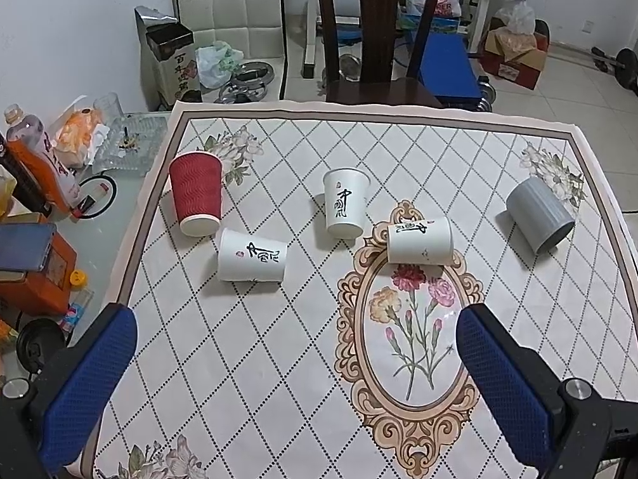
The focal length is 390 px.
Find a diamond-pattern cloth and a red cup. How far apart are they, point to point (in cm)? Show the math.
Diamond-pattern cloth: pixel (233, 375), depth ≈ 44.0 cm
Red cup: pixel (194, 172), depth ≈ 55.5 cm
Offset in the image plane ≈ 26.5 cm
Depth offset = 55.5 - 44.0 = 11.5 cm
Total distance = √(offset in the image plane² + depth offset²) = √(26.5² + 11.5²) = 28.9 cm
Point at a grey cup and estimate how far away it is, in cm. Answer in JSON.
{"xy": [536, 209], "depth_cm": 49.7}
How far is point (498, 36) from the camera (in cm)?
182.3
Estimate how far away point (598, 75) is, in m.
2.099
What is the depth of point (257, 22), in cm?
130.0
